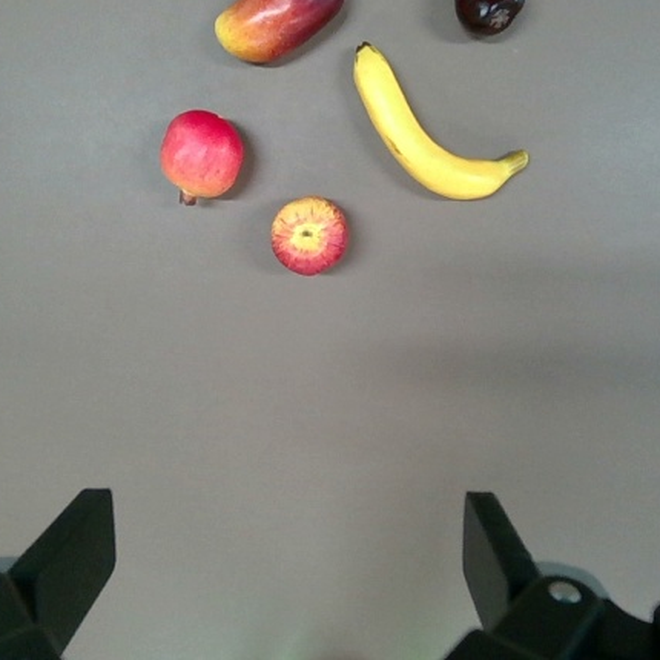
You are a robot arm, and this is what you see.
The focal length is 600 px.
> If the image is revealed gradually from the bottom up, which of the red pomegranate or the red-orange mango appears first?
the red pomegranate
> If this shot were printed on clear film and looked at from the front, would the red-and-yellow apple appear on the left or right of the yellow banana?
left
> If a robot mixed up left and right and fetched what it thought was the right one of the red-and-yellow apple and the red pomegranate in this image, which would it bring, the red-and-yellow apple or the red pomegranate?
the red pomegranate
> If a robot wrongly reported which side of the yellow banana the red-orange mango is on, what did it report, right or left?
right
